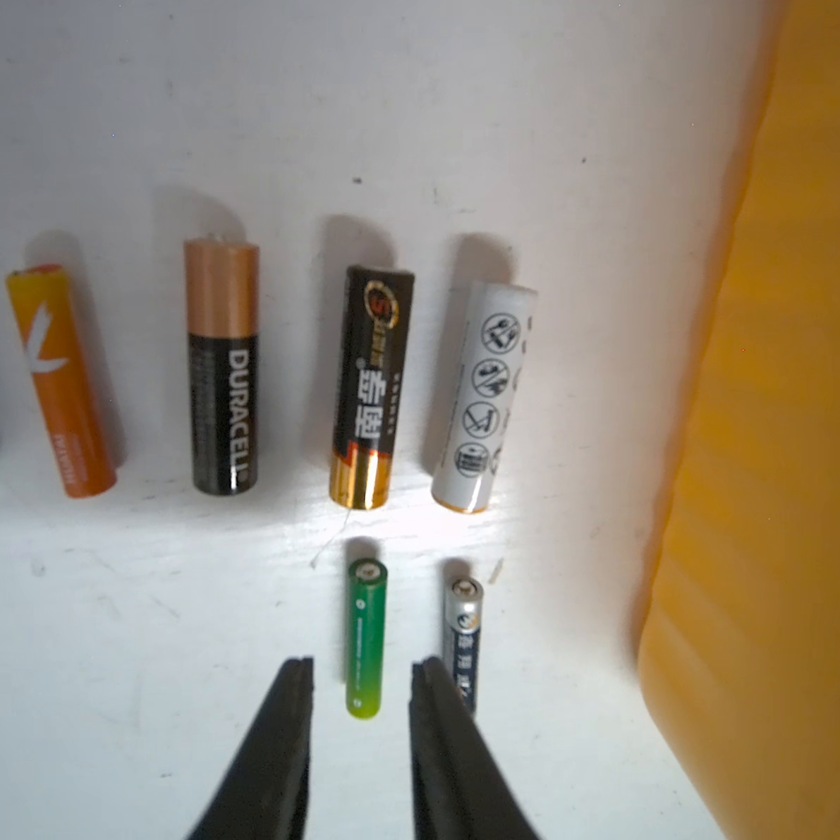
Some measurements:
How far forward must the end effector still travel before its fingertips draw even with the green battery? No need to be exact. Reply in plain English.
Looks like 0.02 m.
